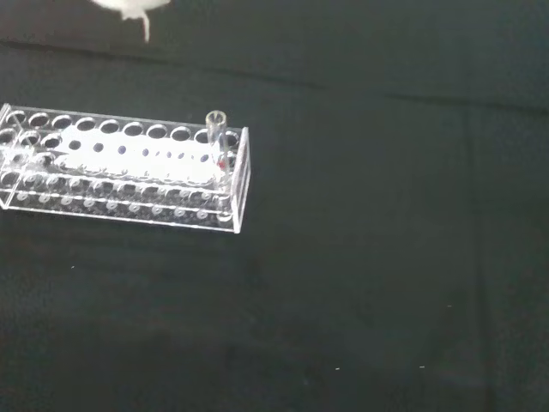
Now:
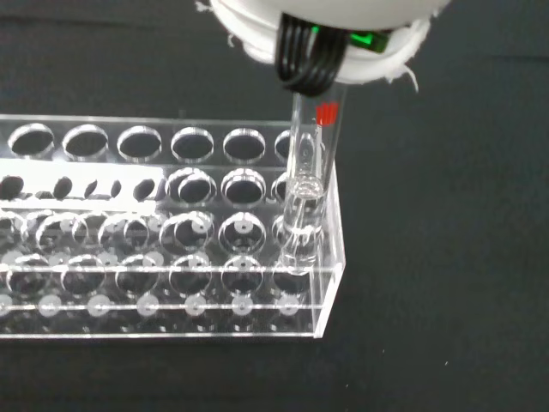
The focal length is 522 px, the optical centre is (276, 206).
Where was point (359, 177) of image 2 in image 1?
[281, 157]
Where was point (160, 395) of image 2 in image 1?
[157, 249]
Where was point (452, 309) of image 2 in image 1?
[309, 227]
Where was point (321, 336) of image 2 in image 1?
[238, 231]
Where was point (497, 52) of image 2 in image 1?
[389, 87]
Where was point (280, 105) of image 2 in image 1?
[246, 112]
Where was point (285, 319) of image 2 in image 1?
[222, 223]
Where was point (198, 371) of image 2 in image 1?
[176, 241]
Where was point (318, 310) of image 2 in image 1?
[232, 216]
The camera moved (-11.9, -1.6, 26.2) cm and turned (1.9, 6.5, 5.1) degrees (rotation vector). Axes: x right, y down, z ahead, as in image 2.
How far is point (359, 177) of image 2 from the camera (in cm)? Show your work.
In image 1: (281, 157)
Lens distortion: small
Corrected for the turn = (281, 157) rotated by (-1.9, -6.5, -5.1) degrees = (218, 177)
Shift in x = 218 - 359 = -141 px
Pixels from centre = 218 - 276 = -58 px
Depth = (focal length * move right - pixels from centre * move ahead) / shift = (522 * (-11.9) - (-58) * 26.2) / (-141) = (-6211.8 - (-1519.6)) / (-141) = -4692.2 / (-141) = 33.3 cm
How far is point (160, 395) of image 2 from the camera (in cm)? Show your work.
In image 1: (157, 249)
Lens distortion: small
Corrected for the turn = (157, 249) rotated by (-1.9, -6.5, -5.1) degrees = (98, 282)
Shift in y = 282 - 395 = -113 px
Pixels from centre = 282 - 206 = 76 px
Depth = (focal length * move down - pixels from centre * move ahead) / shift = (522 * (-1.6) - 76 * 26.2) / (-113) = (-835.2 - 1991.2) / (-113) = -2826.4 / (-113) = 25.0 cm
